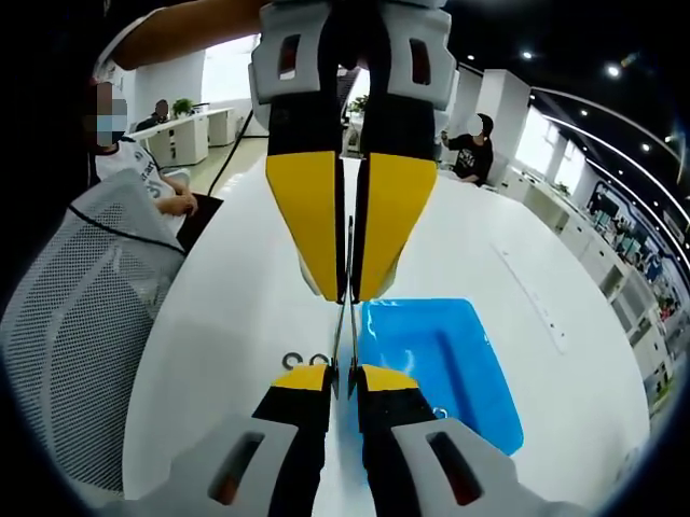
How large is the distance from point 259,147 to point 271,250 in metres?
3.98

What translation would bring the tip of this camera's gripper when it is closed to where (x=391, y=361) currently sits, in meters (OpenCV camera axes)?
(0.040, 0.036, 0.083)

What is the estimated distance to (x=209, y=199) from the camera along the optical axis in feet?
2.63

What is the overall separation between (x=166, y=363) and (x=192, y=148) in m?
3.55

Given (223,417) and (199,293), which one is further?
(199,293)

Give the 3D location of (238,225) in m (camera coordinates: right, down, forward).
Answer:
(-0.178, -0.062, 0.342)

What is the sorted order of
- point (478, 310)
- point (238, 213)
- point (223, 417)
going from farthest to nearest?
point (238, 213) > point (478, 310) > point (223, 417)

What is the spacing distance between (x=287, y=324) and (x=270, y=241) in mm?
145

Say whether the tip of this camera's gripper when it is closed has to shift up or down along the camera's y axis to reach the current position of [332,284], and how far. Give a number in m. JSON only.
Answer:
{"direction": "up", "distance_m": 0.055}

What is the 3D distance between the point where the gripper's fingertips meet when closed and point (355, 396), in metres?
0.08

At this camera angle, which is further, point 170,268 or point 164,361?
point 170,268

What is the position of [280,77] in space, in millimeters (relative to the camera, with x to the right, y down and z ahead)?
(-22, -63, 55)

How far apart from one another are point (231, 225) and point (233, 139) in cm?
438.7

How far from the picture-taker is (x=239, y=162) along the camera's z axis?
2.72 meters

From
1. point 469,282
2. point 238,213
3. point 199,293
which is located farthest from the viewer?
point 238,213

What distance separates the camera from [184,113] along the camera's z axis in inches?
90.36

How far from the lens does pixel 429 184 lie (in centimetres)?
6.1

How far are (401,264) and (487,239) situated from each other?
283 millimetres

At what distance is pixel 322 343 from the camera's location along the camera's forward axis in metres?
0.22

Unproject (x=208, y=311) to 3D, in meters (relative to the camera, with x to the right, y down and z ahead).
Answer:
(-0.153, 0.054, 0.214)

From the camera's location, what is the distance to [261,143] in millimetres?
3600

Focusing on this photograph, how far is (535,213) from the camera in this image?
2187mm

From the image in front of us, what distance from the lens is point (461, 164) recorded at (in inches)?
70.56

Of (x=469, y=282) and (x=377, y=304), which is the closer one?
(x=377, y=304)

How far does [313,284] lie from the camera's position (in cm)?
7.3

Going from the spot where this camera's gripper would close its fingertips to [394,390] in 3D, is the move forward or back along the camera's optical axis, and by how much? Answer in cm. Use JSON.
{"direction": "back", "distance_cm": 4.8}

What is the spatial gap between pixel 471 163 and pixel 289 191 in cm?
218.6
